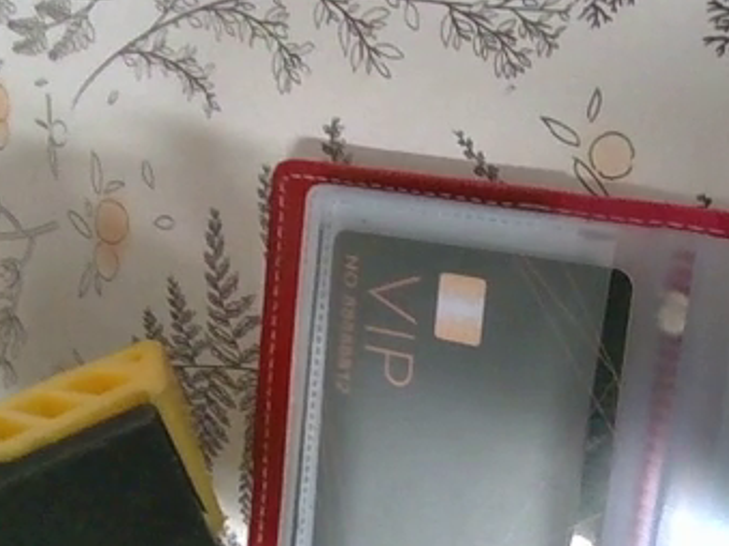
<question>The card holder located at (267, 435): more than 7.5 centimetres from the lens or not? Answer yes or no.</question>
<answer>yes</answer>
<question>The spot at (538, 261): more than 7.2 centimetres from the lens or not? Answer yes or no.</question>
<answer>yes</answer>
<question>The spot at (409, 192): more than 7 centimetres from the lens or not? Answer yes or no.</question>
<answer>yes</answer>
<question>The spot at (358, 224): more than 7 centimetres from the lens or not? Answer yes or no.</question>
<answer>yes</answer>
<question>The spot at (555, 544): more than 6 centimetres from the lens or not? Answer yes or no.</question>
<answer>yes</answer>
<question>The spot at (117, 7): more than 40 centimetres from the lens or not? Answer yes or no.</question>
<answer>no</answer>
